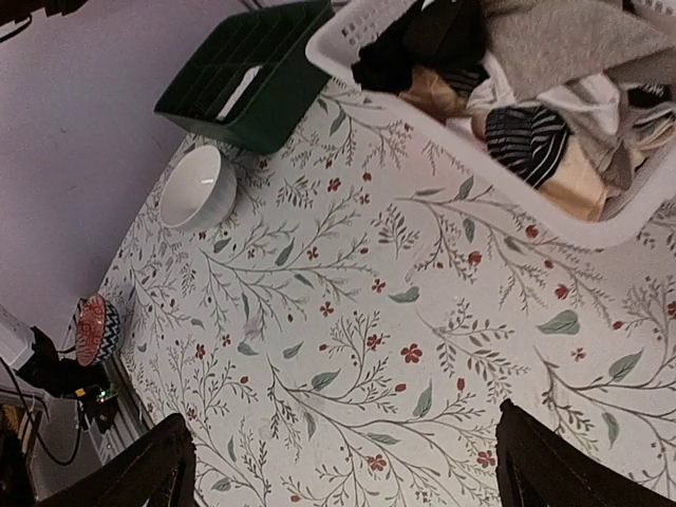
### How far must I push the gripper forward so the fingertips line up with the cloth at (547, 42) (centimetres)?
~15.7 centimetres

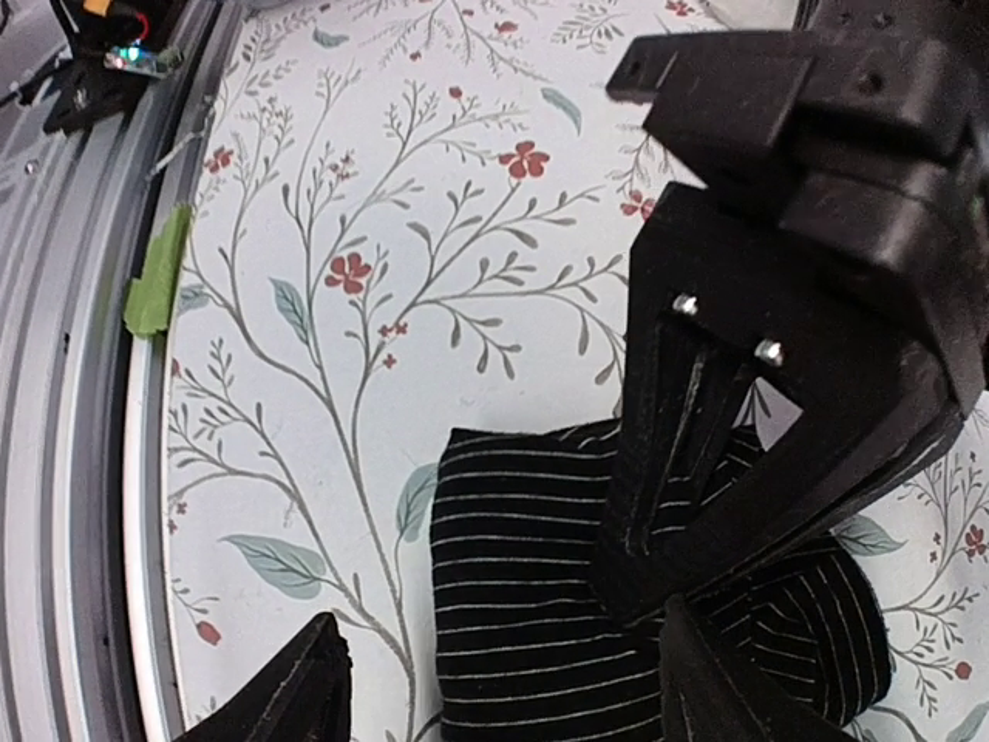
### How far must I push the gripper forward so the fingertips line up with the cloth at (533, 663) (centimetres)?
~0.6 centimetres

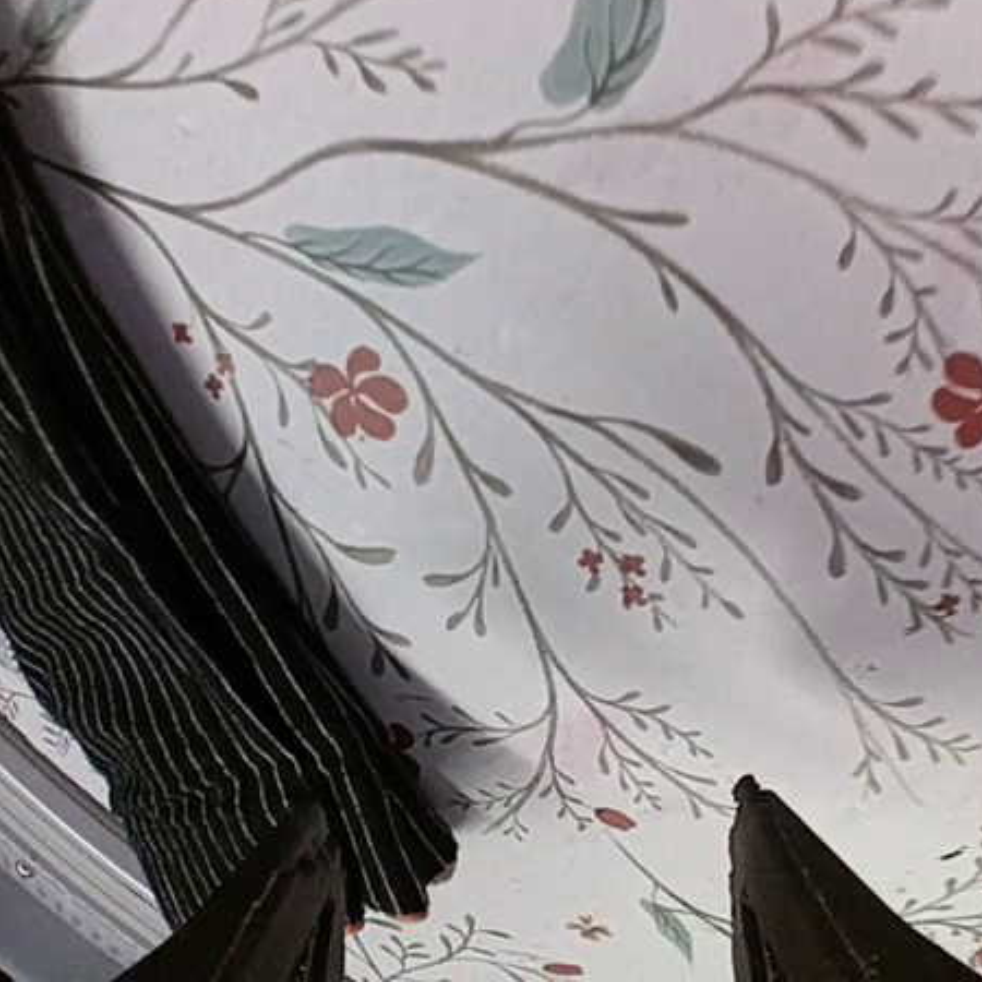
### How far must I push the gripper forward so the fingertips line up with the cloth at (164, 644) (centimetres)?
~3.2 centimetres

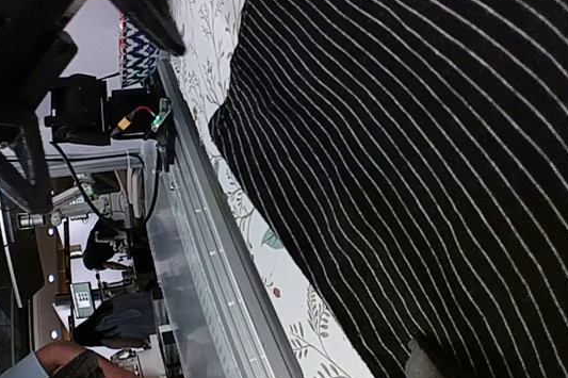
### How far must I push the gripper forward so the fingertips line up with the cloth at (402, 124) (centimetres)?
~2.3 centimetres

